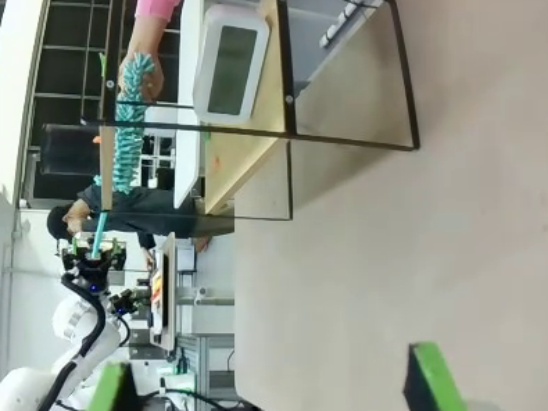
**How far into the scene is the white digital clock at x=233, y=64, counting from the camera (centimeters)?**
58.3 cm

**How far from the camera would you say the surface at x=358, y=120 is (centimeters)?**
68.6 cm

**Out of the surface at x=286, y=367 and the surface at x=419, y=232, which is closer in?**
The surface at x=419, y=232

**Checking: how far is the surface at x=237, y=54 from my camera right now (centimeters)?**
57.8 cm

